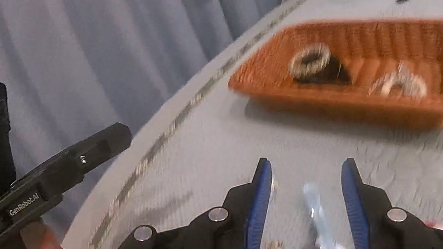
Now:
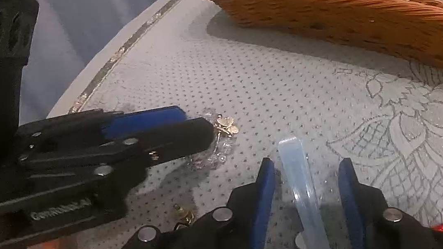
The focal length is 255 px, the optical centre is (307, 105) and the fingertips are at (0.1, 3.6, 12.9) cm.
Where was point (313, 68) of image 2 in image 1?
[321, 140]
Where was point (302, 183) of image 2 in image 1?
[317, 210]
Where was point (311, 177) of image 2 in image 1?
[322, 207]
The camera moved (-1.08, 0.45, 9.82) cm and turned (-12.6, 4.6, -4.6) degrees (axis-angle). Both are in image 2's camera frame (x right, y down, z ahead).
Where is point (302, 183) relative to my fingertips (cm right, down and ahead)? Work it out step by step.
Same point in image 1: (317, 210)
Lens distortion: too large to triangulate
Depth by eye ~ 12.2 cm
Right of the camera ~ -0.3 cm
Down from the camera ~ 3.9 cm
From the fingertips = (right, down, depth) - fingertips = (-0.3, 3.9, 12.2) - (0.1, 3.6, 12.9) = (-0.4, 0.3, -0.7) cm
Between the fingers? yes
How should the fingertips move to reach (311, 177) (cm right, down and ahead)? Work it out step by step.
Same point in image 1: (322, 207)
Lens distortion: too large to triangulate
Depth by eye ~ 12.7 cm
Right of the camera = (x - centre x) * depth / focal length = (311 - 307) * 12.7 / 255 = 0.2 cm
Down from the camera = (y - centre y) * depth / focal length = (177 - 105) * 12.7 / 255 = 3.6 cm
From the fingertips = (right, down, depth) - fingertips = (0.2, 3.6, 12.7) - (0.1, 3.6, 12.9) = (0.1, 0.0, -0.2) cm
Between the fingers? yes
